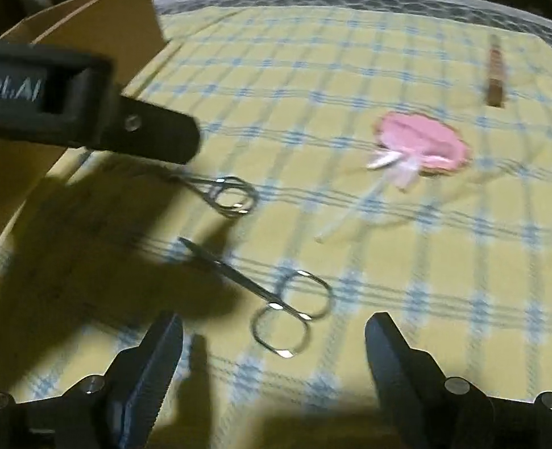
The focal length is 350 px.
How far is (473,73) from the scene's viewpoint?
231 millimetres

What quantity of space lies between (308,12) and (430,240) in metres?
0.302

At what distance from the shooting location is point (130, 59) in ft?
0.928

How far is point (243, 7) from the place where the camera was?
37.6 cm

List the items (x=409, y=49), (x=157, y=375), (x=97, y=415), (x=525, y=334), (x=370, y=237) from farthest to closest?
1. (x=409, y=49)
2. (x=370, y=237)
3. (x=525, y=334)
4. (x=157, y=375)
5. (x=97, y=415)

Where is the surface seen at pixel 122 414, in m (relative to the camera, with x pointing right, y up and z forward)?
(-0.033, -0.041, 0.063)

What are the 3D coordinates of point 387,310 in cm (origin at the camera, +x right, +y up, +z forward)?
(4.5, -3.5, 13.5)

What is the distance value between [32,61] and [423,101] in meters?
0.226

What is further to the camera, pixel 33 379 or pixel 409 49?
pixel 409 49

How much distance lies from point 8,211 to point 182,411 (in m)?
0.191

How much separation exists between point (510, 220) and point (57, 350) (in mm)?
235

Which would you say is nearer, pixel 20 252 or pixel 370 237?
pixel 370 237

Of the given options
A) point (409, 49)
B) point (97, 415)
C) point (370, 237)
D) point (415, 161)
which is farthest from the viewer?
point (409, 49)

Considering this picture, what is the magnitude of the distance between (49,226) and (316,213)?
168mm

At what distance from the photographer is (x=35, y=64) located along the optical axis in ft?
0.202

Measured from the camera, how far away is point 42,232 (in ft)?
0.624

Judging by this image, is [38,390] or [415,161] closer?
[38,390]

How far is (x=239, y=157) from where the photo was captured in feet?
0.665

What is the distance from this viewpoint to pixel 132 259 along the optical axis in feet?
0.556

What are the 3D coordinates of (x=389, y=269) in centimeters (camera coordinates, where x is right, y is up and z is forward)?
(4.9, -2.0, 14.6)

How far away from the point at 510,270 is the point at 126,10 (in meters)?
0.348

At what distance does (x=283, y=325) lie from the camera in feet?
0.454

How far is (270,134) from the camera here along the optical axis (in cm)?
21.2
